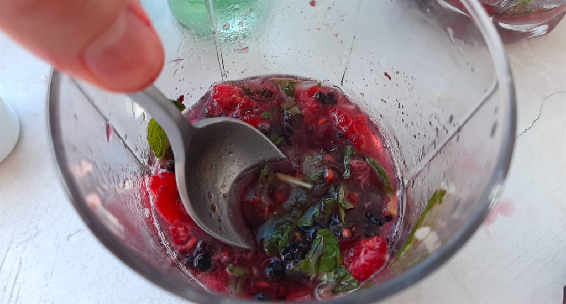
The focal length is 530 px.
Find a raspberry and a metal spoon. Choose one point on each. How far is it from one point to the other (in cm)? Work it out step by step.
Raspberry: pixel (366, 257), depth ≈ 18.2 cm
Metal spoon: pixel (210, 164), depth ≈ 19.0 cm
Offset across the image ≈ 6.2 cm
Depth offset = 19.0 - 18.2 = 0.8 cm
Total distance = √(offset across the image² + depth offset²) = √(6.2² + 0.8²) = 6.3 cm
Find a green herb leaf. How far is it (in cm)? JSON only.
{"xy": [419, 221], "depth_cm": 17.7}
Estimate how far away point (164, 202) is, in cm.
19.6
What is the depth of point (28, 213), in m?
0.215
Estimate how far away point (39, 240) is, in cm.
21.0
